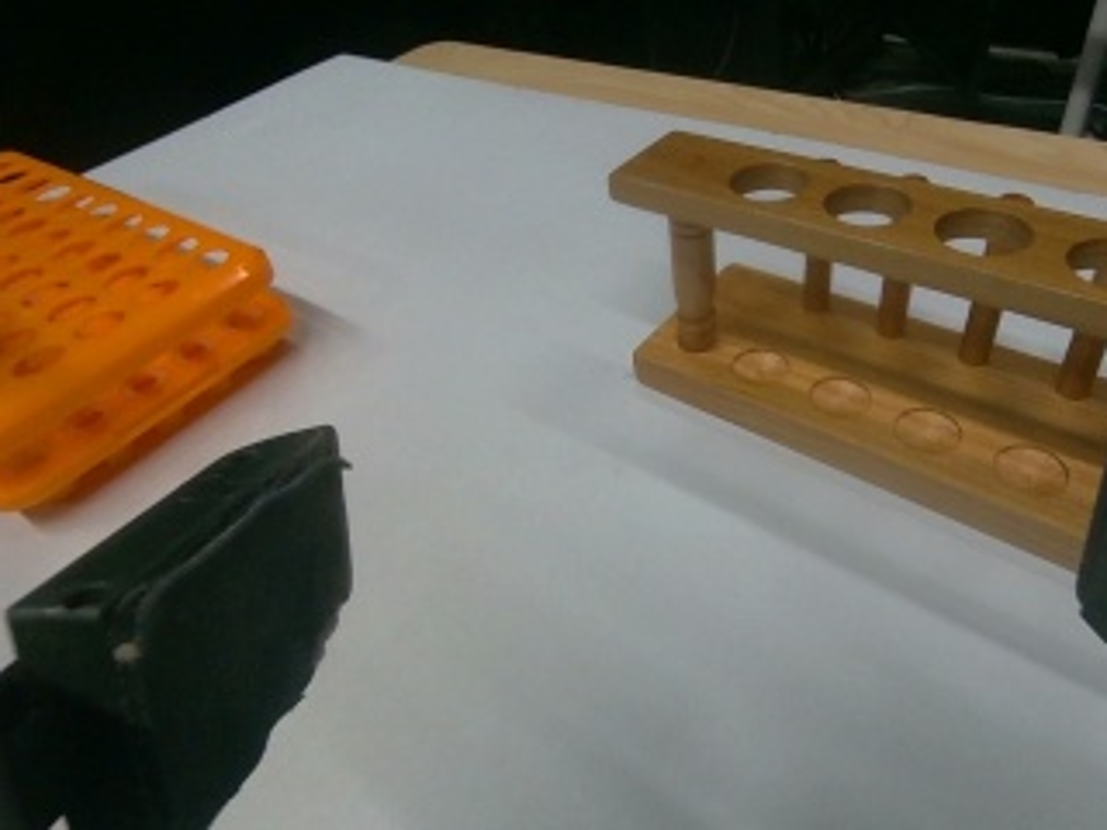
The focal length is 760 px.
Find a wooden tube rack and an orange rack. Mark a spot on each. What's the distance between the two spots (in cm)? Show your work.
Wooden tube rack: at (963, 423), depth ≈ 23.2 cm
Orange rack: at (95, 309), depth ≈ 27.7 cm
Offset in the image plane ≈ 30.5 cm
Depth offset = 27.7 - 23.2 = 4.5 cm
Straight-line distance = sqrt(offset in the image plane^2 + depth offset^2) = sqrt(30.5^2 + 4.5^2) = 30.8 cm
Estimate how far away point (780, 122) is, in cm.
47.5
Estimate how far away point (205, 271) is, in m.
0.290
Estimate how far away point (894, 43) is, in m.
2.018
